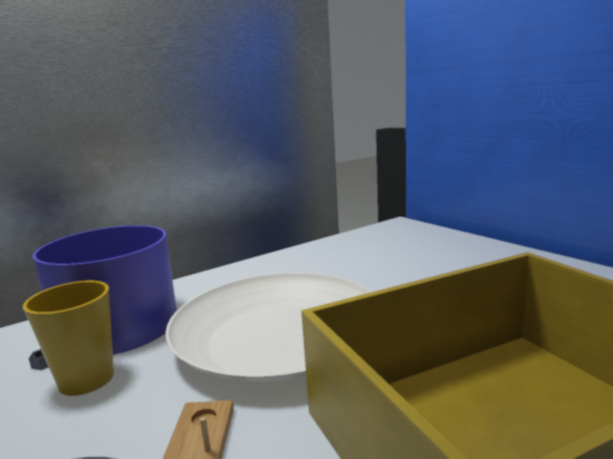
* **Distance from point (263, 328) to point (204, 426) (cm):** 21 centimeters
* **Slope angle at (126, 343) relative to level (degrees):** 89 deg
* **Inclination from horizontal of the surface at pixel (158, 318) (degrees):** 89 deg
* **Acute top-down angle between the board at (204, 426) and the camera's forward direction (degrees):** 2 deg
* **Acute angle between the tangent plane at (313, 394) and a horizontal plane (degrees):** 90 deg
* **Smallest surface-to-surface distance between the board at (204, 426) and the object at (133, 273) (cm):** 15 centimeters
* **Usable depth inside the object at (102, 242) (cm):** 11 centimeters
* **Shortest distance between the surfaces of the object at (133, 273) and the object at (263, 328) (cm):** 2 centimeters
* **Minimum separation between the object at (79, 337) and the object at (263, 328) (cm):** 5 centimeters
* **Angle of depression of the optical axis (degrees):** 16 deg
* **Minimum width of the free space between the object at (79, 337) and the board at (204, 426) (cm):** 11 centimeters
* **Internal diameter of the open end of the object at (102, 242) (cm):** 15 centimeters
